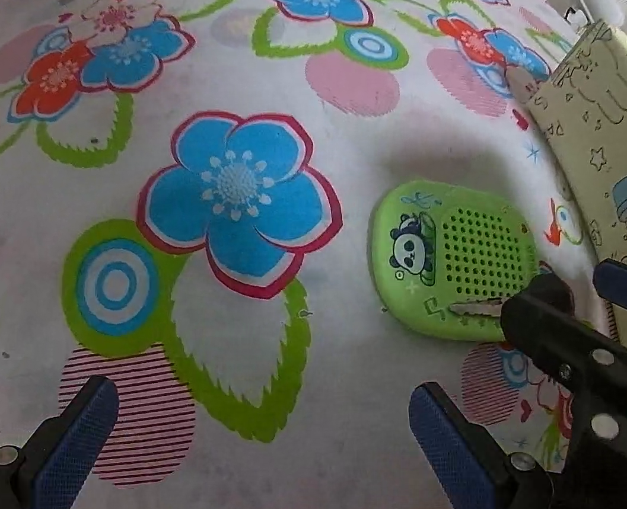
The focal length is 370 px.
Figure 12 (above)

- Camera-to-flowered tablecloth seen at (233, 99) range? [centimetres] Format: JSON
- {"estimate_cm": 17.5}
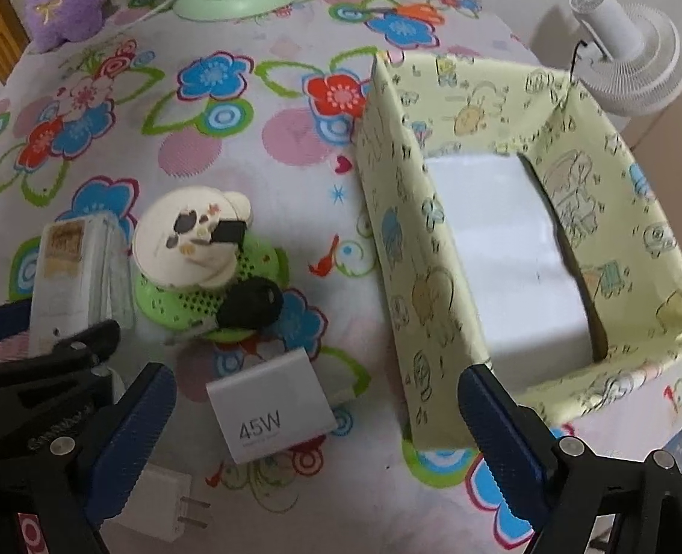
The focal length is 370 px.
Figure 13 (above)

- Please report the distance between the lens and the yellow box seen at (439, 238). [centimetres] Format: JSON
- {"estimate_cm": 13.6}
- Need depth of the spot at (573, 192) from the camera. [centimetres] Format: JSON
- {"estimate_cm": 21.9}
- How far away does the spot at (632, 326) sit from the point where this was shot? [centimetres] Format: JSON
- {"estimate_cm": 17.6}
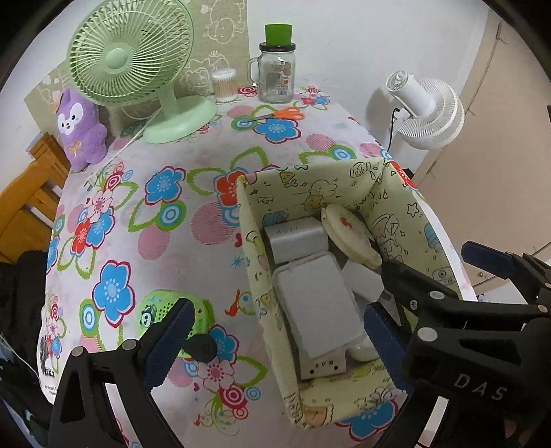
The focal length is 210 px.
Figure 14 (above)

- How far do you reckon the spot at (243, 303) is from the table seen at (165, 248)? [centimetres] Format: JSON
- {"estimate_cm": 12.8}
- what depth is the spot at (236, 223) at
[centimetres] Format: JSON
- {"estimate_cm": 26.7}
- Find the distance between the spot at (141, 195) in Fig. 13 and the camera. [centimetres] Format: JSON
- {"estimate_cm": 24.7}
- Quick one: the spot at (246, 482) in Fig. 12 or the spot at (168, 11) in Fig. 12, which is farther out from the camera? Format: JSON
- {"estimate": "spot at (168, 11) in Fig. 12"}
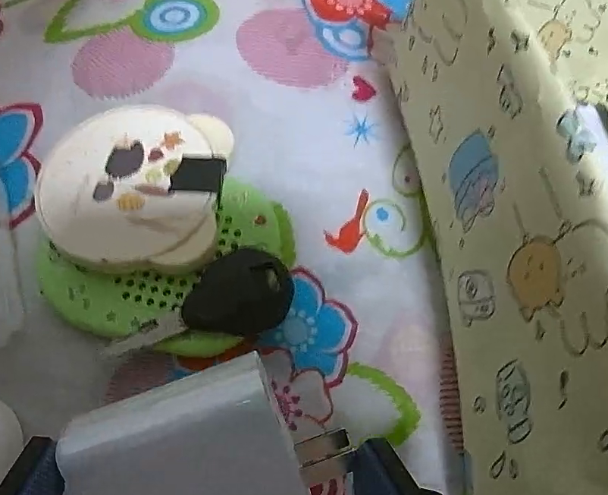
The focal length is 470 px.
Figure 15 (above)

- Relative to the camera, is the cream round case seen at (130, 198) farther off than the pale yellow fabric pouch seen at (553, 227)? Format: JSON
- {"estimate": true}
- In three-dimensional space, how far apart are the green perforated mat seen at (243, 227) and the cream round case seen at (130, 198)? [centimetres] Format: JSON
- {"estimate_cm": 4.4}
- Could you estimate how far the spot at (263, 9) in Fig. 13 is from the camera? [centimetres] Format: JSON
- {"estimate_cm": 35.5}
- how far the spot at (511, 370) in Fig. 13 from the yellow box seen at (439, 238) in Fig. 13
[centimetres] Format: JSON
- {"estimate_cm": 12.6}
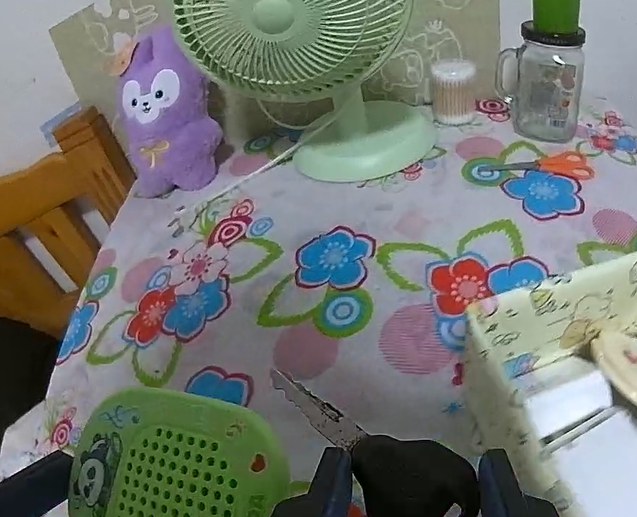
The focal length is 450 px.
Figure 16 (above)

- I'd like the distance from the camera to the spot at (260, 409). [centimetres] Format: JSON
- {"estimate_cm": 32.5}
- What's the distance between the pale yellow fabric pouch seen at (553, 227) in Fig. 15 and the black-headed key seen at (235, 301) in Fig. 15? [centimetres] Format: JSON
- {"estimate_cm": 10.4}
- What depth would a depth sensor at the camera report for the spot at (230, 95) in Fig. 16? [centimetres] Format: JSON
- {"estimate_cm": 61.6}
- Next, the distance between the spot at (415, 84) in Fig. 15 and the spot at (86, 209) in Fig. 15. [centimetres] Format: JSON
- {"estimate_cm": 14.3}
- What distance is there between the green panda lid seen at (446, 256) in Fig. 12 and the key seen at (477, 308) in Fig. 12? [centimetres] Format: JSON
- {"estimate_cm": 2.6}
